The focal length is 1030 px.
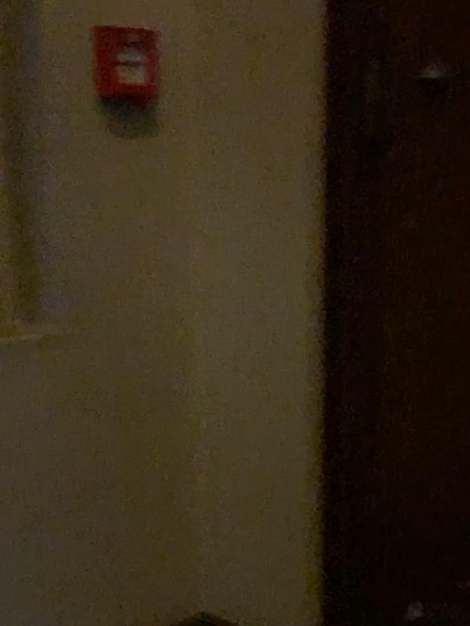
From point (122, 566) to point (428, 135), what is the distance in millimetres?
1137

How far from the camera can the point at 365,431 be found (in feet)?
7.11

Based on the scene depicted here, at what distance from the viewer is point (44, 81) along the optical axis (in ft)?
6.79

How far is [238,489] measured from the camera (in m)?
2.35

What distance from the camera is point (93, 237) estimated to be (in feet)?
6.94

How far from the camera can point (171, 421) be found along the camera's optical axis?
2341 millimetres

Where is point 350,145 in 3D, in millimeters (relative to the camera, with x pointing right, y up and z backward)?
(232, 336, -2079)

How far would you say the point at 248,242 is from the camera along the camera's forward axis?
2.24 meters

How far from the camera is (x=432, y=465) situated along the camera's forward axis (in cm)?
205

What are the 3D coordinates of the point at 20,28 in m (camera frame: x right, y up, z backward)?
(-0.42, 0.55, -2.06)

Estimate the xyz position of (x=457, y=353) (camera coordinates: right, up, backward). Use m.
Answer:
(0.43, -0.08, -1.98)

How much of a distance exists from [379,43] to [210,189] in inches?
19.7

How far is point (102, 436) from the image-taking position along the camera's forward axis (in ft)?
7.17

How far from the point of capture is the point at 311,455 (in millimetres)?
2192
